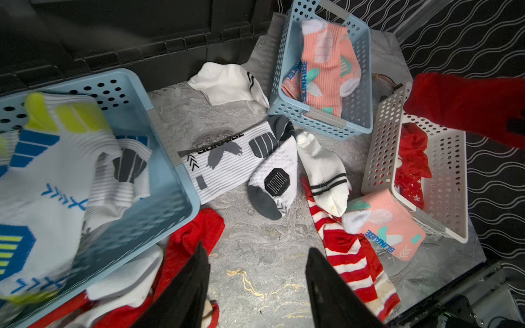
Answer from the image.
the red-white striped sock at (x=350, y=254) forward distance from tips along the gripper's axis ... 170 mm.
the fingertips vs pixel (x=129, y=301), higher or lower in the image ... Higher.
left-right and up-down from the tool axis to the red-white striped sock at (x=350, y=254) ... Right: 176 mm / down: 227 mm.
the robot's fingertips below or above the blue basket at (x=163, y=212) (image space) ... Below.
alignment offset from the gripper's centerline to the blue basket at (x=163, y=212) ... Left: 147 mm / down: 112 mm.
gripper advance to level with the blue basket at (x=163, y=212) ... 153 mm.
